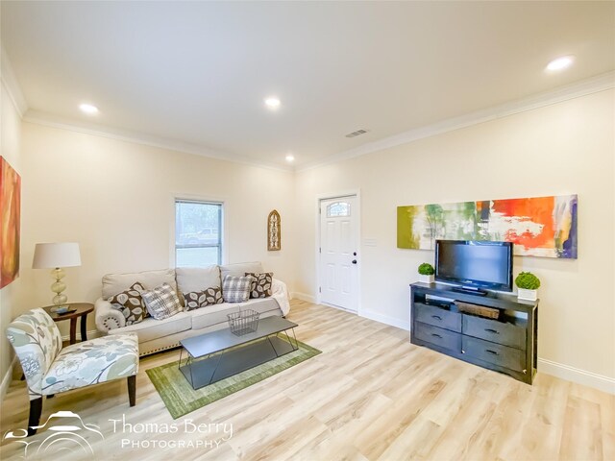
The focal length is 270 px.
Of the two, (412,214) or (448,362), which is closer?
(448,362)

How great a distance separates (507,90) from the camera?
2625 millimetres

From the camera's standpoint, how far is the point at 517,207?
111 inches

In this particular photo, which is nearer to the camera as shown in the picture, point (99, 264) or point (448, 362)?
point (448, 362)

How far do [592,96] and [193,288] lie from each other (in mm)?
4918

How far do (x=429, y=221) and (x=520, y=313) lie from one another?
4.52 feet

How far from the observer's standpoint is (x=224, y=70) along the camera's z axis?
2268 millimetres

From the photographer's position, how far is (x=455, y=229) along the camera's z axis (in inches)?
128

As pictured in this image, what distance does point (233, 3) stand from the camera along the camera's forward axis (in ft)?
5.29

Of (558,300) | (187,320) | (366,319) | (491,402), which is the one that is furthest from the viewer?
(366,319)

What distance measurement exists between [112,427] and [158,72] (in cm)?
283

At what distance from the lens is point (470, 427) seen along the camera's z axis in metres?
1.93

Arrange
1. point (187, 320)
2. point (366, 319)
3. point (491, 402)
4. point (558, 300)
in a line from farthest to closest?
point (366, 319) > point (187, 320) > point (558, 300) > point (491, 402)

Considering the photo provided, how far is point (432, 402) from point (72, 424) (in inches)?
110

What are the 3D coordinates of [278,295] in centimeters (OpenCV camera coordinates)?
(-46, 103, 420)

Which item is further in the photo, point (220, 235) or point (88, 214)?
point (220, 235)

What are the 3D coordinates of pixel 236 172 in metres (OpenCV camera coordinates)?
(-1.26, -1.04, 4.73)

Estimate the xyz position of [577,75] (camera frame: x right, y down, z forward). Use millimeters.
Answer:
(2416, -1391, 2375)

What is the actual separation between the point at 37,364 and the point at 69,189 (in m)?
2.23

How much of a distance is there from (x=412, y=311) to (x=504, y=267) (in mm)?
1120

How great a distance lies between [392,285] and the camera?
13.0ft

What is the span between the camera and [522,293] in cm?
264

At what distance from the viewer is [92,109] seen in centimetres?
298
